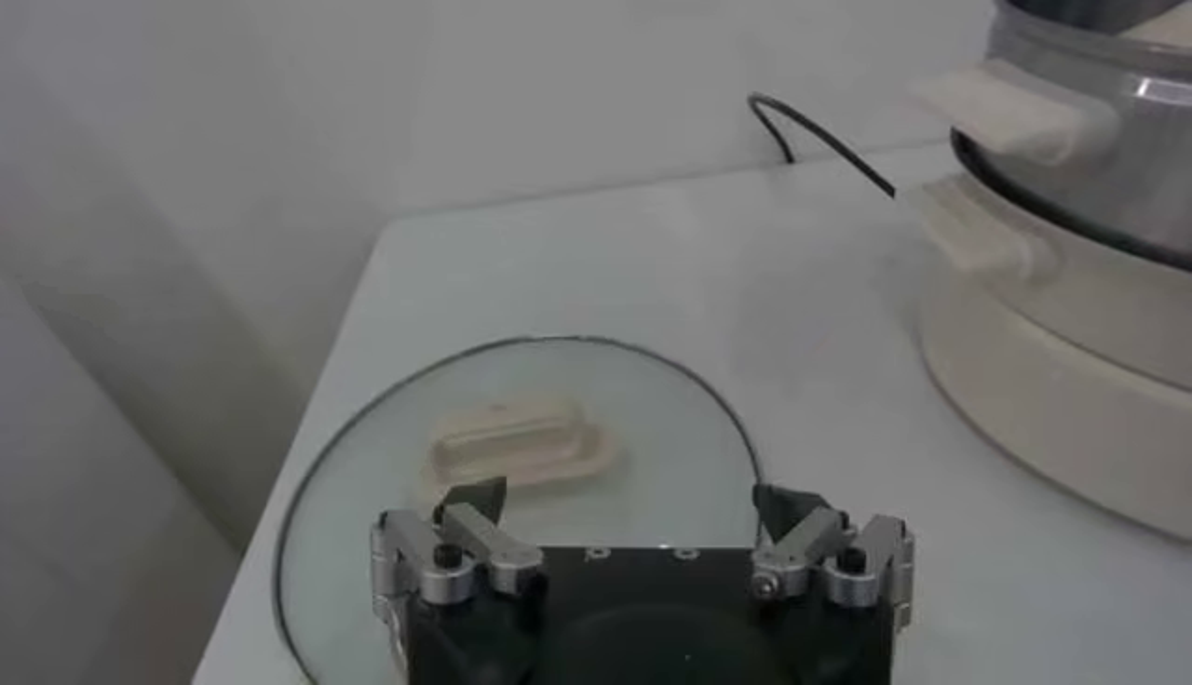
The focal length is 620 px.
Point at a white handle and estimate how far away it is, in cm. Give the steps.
Position in the image: (1032, 120)
Opposite edges: (934, 80), (1103, 149)
Apparent span = √((1103 - 934)² + (149 - 80)²) = 183 px
Actual span ≈ 7.5 cm
Depth = focal length · actual span / apparent span = 620 · 7.5 / 183 = 25.4 cm
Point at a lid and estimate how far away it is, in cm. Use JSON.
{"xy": [660, 496], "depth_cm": 33.6}
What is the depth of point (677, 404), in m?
0.388
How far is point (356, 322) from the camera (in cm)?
50.4
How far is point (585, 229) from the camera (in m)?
0.583
